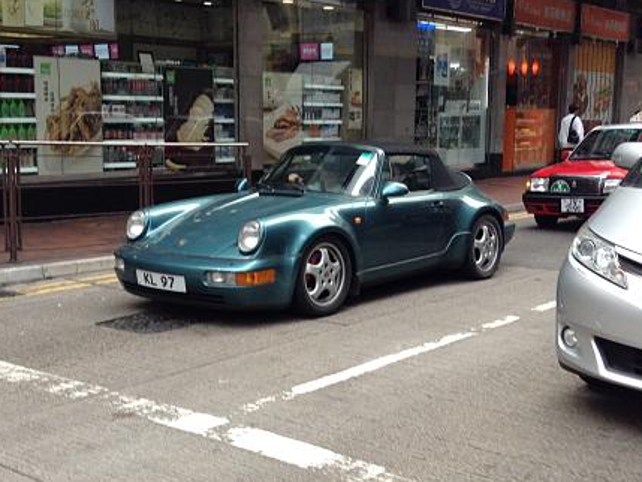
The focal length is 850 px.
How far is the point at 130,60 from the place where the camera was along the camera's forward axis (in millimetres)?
13192

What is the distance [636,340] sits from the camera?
3784mm

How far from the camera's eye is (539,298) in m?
7.42

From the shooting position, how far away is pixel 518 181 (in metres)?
19.7

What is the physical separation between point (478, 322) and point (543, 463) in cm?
275

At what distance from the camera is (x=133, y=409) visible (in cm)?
459

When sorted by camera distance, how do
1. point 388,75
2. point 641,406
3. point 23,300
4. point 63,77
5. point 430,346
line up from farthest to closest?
1. point 388,75
2. point 63,77
3. point 23,300
4. point 430,346
5. point 641,406

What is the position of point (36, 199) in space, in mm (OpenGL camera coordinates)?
(-3182, 462, -9680)

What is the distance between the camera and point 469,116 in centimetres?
1986

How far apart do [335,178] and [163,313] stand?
5.87ft

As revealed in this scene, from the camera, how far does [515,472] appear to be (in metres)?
3.72

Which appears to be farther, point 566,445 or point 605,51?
point 605,51

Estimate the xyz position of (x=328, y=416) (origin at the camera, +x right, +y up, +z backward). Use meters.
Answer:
(0.04, -0.91, -4.44)

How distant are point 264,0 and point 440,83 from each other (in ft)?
18.6

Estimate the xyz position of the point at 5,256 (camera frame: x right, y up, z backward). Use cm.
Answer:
(-329, -16, -903)

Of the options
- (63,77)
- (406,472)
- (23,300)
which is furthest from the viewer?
(63,77)

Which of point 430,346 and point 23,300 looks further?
point 23,300

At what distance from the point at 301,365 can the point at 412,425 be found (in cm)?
121

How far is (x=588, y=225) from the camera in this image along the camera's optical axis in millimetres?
4405

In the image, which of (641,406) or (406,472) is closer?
(406,472)

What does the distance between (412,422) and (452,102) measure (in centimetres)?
1568

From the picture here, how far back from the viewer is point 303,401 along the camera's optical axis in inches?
184

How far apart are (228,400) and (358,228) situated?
245cm
